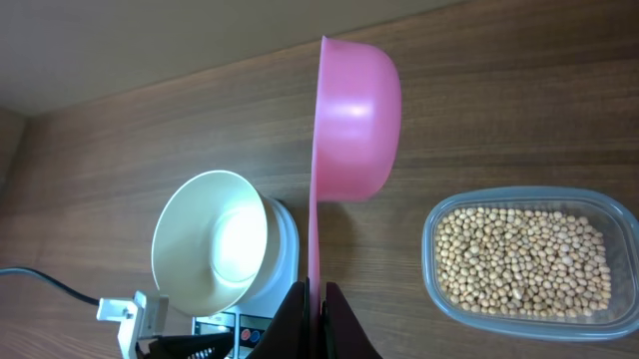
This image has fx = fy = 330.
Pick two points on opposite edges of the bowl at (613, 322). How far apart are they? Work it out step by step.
True size ≈ 12.2 cm
Opposite edges: (530, 186), (530, 337)
Apparent size = 337 − 186 = 151 px
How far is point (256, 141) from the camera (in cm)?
51.7
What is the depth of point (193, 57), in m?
0.59
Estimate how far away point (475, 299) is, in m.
0.28
